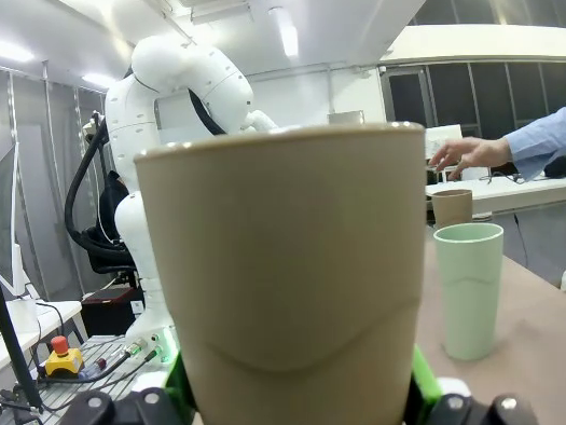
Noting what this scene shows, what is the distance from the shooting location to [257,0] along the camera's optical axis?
3.211 m

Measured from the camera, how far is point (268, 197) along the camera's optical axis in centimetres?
6.5

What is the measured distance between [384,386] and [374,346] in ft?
0.046

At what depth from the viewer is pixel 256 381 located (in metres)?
0.076

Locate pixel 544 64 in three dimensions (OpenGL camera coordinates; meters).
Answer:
(4.513, 2.551, -5.195)

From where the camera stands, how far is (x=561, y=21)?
469.7 cm

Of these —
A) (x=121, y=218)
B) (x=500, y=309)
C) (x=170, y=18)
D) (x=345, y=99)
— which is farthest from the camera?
(x=345, y=99)

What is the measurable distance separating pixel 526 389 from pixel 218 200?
43.3cm

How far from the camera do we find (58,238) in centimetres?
420.1

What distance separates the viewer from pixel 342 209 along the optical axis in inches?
2.62

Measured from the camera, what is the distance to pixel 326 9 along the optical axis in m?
3.554

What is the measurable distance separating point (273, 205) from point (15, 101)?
4736 millimetres

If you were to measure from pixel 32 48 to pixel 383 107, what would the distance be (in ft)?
16.006

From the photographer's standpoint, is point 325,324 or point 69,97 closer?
point 325,324

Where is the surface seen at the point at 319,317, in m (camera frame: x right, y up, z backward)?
(0.007, -0.020, -0.071)

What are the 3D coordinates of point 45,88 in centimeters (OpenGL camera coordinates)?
(-293.8, 155.5, -399.7)

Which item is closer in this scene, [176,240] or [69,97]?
[176,240]

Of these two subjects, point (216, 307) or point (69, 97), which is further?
point (69, 97)

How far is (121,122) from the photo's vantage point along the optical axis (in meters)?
0.777

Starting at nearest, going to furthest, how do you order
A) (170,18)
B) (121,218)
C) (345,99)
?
(121,218) → (170,18) → (345,99)

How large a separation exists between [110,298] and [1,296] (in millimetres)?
2004

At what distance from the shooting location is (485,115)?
18.014 ft

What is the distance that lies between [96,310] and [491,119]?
6.004m
